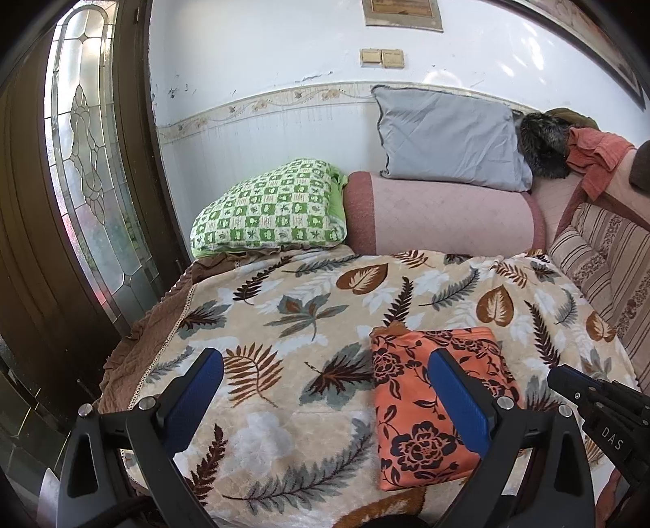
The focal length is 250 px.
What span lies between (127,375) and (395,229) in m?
0.817

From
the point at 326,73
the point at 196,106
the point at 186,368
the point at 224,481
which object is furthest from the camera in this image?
the point at 196,106

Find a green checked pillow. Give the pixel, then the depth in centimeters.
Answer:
(272, 211), 69.7 centimeters

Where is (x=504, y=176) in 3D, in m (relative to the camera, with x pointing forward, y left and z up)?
(0.686, -0.667, 0.380)

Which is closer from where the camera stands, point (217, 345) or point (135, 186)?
point (217, 345)

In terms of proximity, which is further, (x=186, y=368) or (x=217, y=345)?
(x=217, y=345)

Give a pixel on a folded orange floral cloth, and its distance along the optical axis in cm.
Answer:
(423, 410), 28.0 cm

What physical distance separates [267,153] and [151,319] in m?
0.766

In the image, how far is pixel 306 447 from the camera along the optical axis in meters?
0.292

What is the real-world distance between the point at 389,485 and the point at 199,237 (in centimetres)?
79.0

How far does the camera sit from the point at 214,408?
347 mm

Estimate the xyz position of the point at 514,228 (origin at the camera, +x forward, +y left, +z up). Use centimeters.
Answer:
(66.8, -66.2, 17.8)

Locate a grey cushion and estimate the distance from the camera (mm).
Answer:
(447,134), 680 mm

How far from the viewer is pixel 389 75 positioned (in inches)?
26.93

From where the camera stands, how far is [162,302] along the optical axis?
56.8 cm

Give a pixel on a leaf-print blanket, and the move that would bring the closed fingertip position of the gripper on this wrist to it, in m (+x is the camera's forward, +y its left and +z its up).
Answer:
[284, 406], offset (0.220, 0.060, -0.163)

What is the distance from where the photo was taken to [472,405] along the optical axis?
0.069 meters

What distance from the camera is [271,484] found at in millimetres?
244

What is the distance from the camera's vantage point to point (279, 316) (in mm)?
541

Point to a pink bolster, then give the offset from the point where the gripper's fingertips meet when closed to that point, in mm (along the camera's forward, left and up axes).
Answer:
[443, 215], offset (576, -376, 235)

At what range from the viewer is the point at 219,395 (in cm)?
37.0

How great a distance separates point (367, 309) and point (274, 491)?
40.8cm
